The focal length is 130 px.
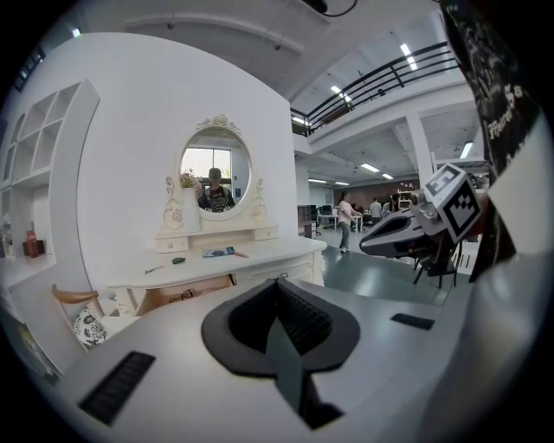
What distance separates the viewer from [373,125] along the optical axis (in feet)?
5.625

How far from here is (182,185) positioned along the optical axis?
59.4 cm

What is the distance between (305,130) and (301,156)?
0.777 m

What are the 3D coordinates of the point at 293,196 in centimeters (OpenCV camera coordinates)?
(14.7, -18.4, 109.5)

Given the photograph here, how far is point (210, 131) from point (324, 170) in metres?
5.068

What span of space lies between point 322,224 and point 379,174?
353.9 centimetres

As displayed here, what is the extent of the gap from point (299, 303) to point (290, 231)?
1.008 metres

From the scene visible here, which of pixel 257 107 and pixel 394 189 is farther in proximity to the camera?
pixel 394 189

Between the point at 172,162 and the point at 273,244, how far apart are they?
771 mm

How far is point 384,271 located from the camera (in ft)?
5.205

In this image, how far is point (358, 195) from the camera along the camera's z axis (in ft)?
18.098

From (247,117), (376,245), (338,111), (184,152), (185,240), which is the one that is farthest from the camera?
(338,111)

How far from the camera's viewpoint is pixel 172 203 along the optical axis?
0.636 m

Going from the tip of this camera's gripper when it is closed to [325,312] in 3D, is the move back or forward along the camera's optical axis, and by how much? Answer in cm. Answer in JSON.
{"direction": "back", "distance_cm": 5.4}

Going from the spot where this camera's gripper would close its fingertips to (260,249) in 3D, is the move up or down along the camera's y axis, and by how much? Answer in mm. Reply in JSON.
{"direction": "down", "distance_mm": 100}

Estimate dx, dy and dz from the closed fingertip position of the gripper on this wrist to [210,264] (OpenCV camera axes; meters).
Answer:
(-0.254, 0.121, 0.340)

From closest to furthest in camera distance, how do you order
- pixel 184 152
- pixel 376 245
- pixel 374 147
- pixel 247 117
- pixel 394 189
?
pixel 376 245
pixel 184 152
pixel 247 117
pixel 374 147
pixel 394 189

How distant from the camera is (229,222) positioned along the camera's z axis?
81.2 centimetres

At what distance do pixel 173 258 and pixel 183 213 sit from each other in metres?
0.246

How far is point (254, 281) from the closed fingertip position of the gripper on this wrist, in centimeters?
44.0

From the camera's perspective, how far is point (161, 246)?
0.527 meters

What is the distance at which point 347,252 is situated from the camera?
8.409 ft

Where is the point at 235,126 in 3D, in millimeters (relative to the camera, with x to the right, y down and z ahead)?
(-278, -642, 782)

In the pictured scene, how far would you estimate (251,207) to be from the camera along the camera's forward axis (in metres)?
0.890

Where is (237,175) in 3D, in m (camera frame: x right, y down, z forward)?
(-0.262, -0.298, 0.855)

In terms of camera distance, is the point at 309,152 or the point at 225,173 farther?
the point at 309,152

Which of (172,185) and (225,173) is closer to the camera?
(172,185)
